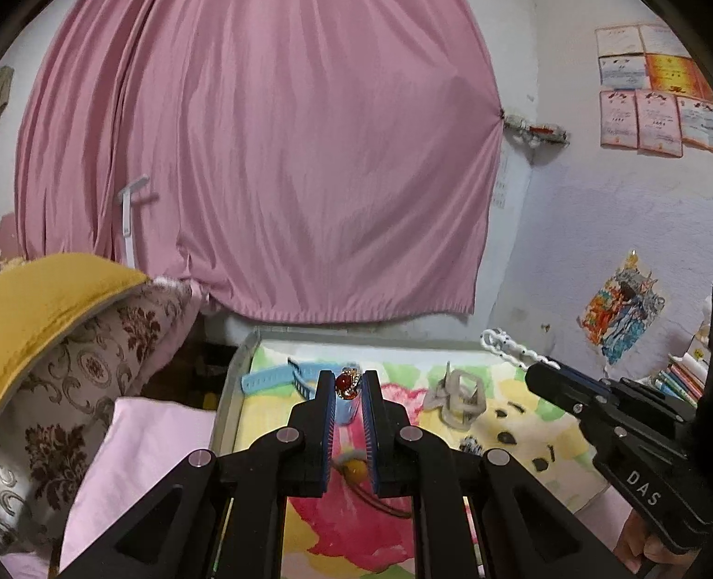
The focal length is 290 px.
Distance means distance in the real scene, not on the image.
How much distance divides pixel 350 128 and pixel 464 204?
1.830 feet

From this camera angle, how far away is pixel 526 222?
118.1cm

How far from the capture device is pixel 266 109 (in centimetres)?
88.2

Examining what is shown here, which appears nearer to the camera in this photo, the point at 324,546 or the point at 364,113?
the point at 324,546

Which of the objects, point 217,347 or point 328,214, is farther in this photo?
point 217,347

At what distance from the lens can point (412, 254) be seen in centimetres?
117.3

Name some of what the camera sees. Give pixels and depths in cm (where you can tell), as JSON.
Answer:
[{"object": "flowered pillow", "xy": [97, 378]}, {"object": "shallow metal tray", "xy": [375, 344], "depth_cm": 31.7}, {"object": "cord", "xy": [354, 468]}, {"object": "pink bed sheet", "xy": [142, 447], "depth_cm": 14.2}, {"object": "pink curtain", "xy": [259, 170], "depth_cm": 96.8}, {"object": "yellow pillow", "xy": [41, 299]}]

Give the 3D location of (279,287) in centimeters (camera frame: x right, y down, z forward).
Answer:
(-31.6, -1.0, 113.9)

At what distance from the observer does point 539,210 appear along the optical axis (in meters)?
1.10

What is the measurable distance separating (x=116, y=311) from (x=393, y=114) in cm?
109.0

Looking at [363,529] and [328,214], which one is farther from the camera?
[328,214]

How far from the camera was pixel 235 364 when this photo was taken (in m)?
0.22

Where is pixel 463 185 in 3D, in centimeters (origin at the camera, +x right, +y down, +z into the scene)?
(45.5, -44.5, 109.3)

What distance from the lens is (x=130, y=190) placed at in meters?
0.82

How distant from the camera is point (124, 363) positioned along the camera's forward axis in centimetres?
41.5

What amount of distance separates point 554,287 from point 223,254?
1391 millimetres

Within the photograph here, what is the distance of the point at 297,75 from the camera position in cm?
85.0

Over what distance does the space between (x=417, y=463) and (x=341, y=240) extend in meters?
1.08
